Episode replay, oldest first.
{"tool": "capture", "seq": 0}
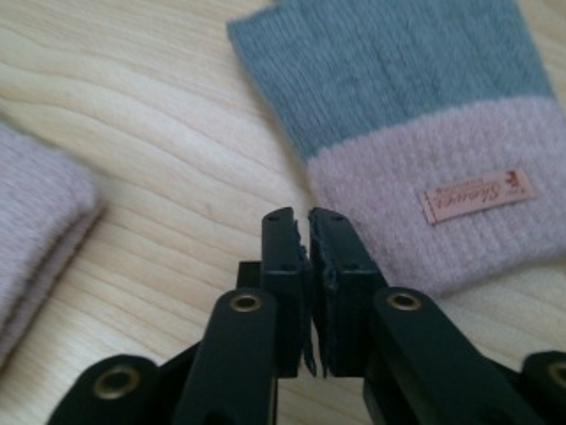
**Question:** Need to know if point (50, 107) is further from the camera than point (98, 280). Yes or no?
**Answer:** Yes

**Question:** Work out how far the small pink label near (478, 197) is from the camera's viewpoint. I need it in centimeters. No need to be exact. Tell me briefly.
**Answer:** 12 cm, roughly.

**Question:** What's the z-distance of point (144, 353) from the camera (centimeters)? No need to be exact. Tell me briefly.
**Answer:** About 12 cm from the camera.

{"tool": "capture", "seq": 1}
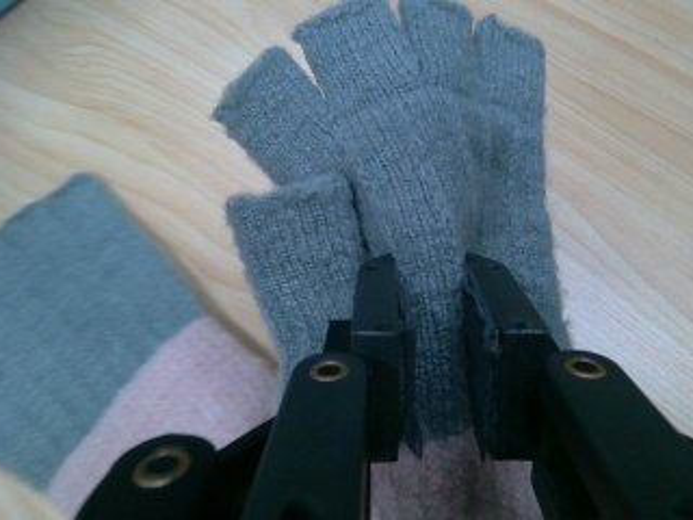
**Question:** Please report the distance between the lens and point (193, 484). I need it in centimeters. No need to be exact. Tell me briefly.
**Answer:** Roughly 5 cm.

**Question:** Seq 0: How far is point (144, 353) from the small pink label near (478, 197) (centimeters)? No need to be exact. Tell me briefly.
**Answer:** 11 cm

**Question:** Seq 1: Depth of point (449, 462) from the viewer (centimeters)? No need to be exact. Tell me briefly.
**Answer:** Roughly 10 cm.

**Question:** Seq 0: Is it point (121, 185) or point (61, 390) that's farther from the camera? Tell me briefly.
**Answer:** The farther one is point (121, 185).

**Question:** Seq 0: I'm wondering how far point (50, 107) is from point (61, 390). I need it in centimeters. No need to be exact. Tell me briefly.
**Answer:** Around 10 cm.

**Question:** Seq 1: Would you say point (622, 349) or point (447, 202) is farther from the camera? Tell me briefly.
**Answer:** Point (622, 349) is more distant.

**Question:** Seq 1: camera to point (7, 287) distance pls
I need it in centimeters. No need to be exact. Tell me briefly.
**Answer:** Roughly 22 cm from the viewpoint.

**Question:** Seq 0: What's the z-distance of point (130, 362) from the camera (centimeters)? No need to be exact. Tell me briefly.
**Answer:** Looks like 6 cm.

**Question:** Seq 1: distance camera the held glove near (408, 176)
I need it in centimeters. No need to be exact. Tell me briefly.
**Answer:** Depth: 11 cm.

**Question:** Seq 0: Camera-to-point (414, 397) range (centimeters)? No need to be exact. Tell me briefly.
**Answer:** The camera is 5 cm from point (414, 397).

